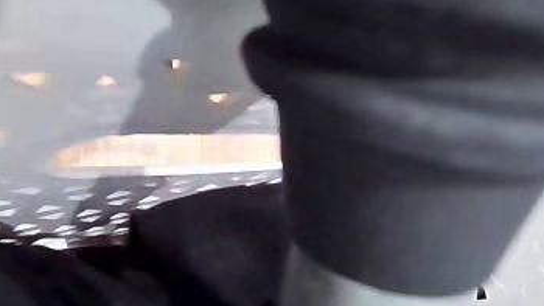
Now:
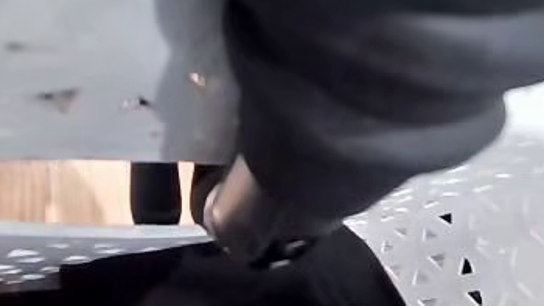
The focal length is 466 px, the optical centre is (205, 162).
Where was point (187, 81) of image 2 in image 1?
moved
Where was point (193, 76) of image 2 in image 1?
moved
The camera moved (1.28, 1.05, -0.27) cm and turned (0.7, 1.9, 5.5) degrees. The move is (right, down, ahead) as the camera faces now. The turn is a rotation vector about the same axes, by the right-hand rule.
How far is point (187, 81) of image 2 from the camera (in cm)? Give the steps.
In image 1: it moved, so can't triangulate
Estimated depth ≈ 7.2 cm
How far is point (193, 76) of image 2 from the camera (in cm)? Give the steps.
In image 1: it moved, so can't triangulate
Estimated depth ≈ 7.1 cm
